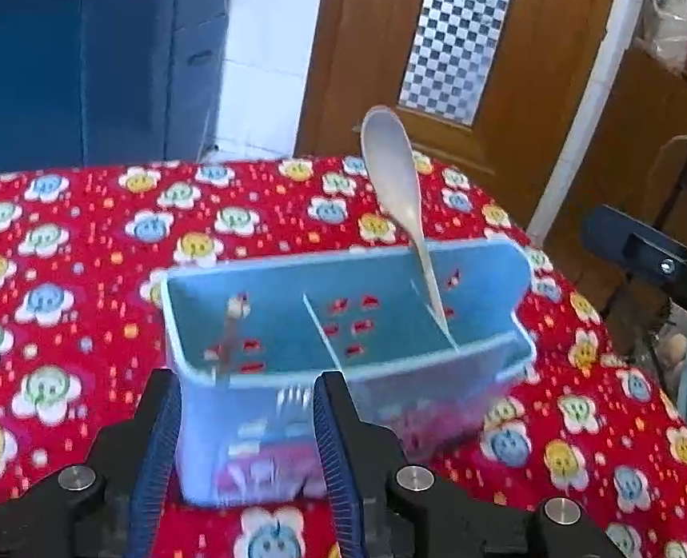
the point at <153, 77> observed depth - 1.1 meters
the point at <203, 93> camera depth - 1.4 meters
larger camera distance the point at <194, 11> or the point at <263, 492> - The point at <194, 11>
